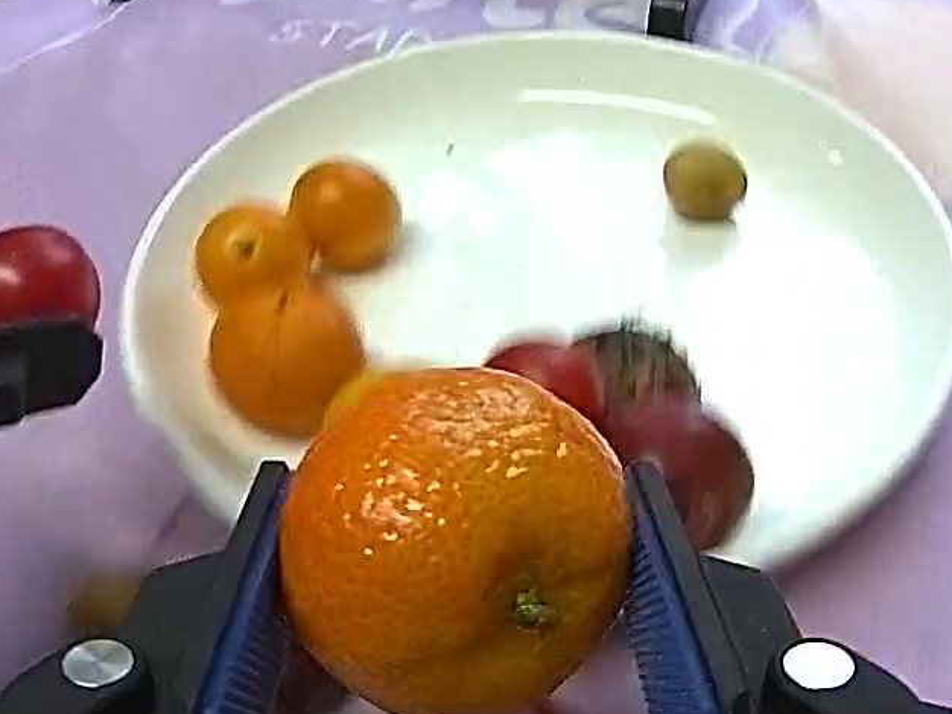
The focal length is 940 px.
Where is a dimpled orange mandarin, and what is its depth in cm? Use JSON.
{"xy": [455, 538], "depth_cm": 9.5}
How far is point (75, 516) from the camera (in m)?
0.252
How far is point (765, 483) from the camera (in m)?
0.231
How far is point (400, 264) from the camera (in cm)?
31.8
